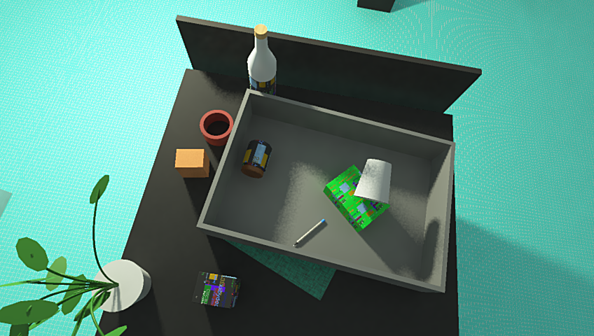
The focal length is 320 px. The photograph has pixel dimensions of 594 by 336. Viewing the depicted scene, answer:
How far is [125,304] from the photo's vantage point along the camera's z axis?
695mm

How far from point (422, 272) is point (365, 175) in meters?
0.311

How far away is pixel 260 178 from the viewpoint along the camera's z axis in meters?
0.921

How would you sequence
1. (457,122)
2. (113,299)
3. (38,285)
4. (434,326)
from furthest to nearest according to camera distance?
(457,122) > (38,285) > (434,326) > (113,299)

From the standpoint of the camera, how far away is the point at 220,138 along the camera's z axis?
2.976ft

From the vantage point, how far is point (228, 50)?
3.319ft

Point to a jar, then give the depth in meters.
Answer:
[256,159], 0.868 meters

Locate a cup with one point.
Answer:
(375, 181)

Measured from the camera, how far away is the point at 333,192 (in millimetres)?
861

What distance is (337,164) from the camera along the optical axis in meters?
0.955

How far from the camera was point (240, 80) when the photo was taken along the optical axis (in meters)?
1.036

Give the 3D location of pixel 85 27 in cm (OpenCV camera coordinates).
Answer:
(-142.5, -94.5, 213.1)

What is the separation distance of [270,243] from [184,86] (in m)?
0.593

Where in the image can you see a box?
(350, 203)

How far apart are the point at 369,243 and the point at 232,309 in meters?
0.401

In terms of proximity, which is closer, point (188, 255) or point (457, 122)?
point (188, 255)

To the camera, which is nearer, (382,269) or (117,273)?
(117,273)

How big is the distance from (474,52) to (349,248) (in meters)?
2.137

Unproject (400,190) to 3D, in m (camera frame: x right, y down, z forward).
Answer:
(0.307, 0.066, 0.942)

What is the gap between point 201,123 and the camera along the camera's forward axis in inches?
36.16
